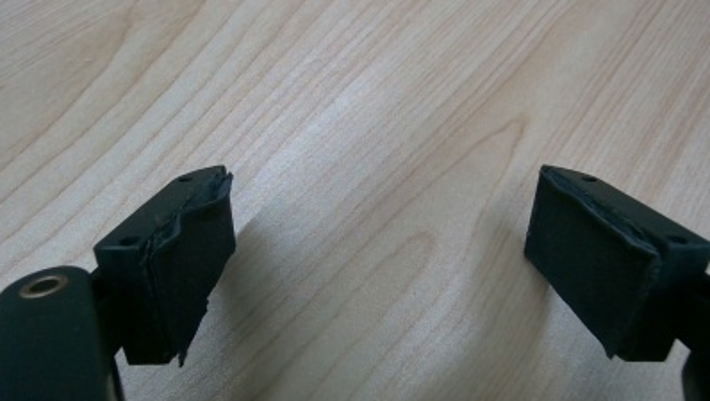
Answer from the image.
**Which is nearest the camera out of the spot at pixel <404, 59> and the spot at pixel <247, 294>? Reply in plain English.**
The spot at pixel <247, 294> is closest.

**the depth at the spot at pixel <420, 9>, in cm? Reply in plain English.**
That's 13.7 centimetres.

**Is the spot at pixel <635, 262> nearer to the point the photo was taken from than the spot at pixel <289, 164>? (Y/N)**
Y

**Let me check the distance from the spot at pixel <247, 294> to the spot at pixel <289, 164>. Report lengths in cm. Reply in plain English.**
About 3.8 centimetres apart.

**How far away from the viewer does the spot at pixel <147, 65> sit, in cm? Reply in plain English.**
I'd estimate 12.6 centimetres.

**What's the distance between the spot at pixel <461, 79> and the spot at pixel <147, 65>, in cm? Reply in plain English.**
Looks like 10.2 centimetres.

